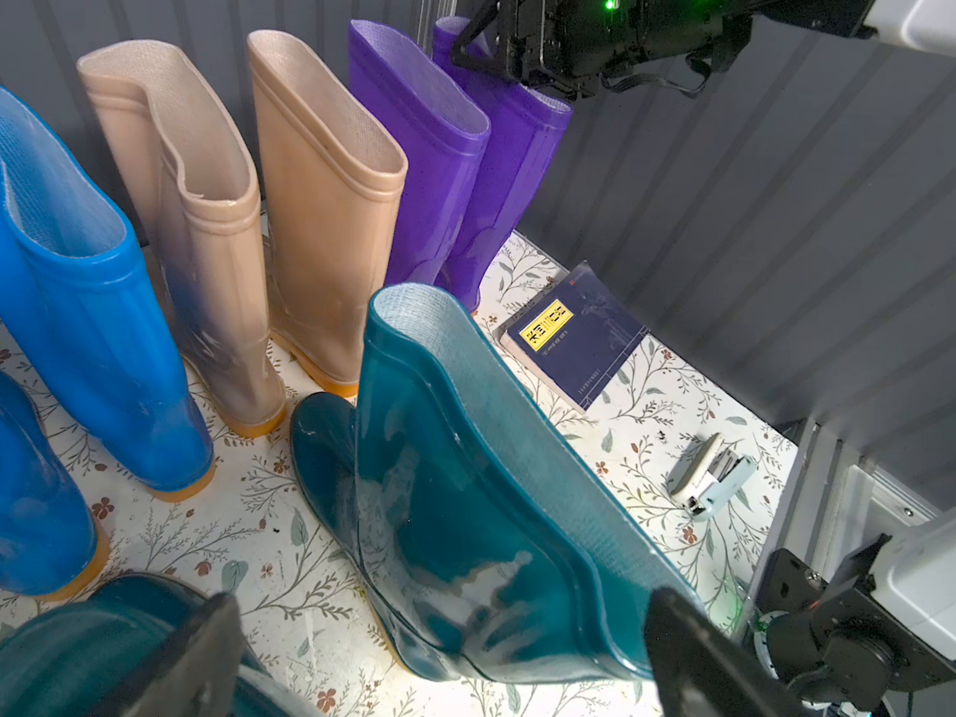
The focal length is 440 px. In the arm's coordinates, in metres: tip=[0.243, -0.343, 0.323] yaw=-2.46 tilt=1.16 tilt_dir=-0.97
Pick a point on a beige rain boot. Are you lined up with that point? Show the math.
Beige rain boot: at (332, 160)
Where the gripper would land if lowered vertically: (362, 704)
Offset right in the image ≈ -0.059 m
Offset up in the image ≈ 0.237 m
Image right, in the arm's axes = (cos(yaw), sin(yaw)) = (cos(-2.46), sin(-2.46)) = (-0.777, -0.630)
Image up, in the arm's axes = (-sin(yaw), cos(yaw)) = (0.630, -0.777)
Move = offset right * image right + offset up * image up = -0.059 * (-0.777, -0.630) + 0.237 * (0.630, -0.777) = (0.195, -0.147) m
Target = tip + move = (0.243, -0.343) + (0.195, -0.147) = (0.438, -0.490) m
Distance to move = sqrt(0.195^2 + (-0.147)^2) = 0.244 m
Lined up (within 0.02 m)? 0.244 >= 0.02, so no
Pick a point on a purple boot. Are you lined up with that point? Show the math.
Purple boot: at (424, 110)
Where the gripper would land if lowered vertically: (362, 704)
Offset right in the image ≈ -0.005 m, after correcting for the viewing angle (in raw pixels, the point is right of the landing spot)
Offset up in the image ≈ 0.292 m
Image right, in the arm's axes = (cos(yaw), sin(yaw)) = (cos(-2.46), sin(-2.46)) = (-0.777, -0.630)
Image up, in the arm's axes = (-sin(yaw), cos(yaw)) = (0.630, -0.777)
Move = offset right * image right + offset up * image up = -0.005 * (-0.777, -0.630) + 0.292 * (0.630, -0.777) = (0.188, -0.224) m
Target = tip + move = (0.243, -0.343) + (0.188, -0.224) = (0.431, -0.567) m
Distance to move = sqrt(0.188^2 + (-0.224)^2) = 0.292 m
Lined up (within 0.02 m)? 0.292 >= 0.02, so no
